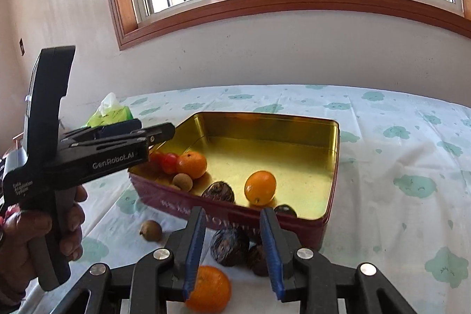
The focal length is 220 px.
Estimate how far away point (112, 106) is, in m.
0.469
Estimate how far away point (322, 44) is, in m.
0.558
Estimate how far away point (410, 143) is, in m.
0.271
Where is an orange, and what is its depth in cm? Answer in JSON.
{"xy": [211, 295], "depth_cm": 13.6}
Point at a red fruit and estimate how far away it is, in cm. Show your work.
Position in the image: (168, 164)
Opposite edges: (168, 174), (170, 153)
Apparent span = √((170 − 168)² + (174 − 153)²) = 21 px
Actual span ≈ 3.1 cm
Distance = focal length × actual span ÷ apparent span = 220 × 3.1 ÷ 21 = 32.5 cm
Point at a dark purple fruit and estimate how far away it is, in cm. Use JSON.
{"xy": [230, 243], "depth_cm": 17.2}
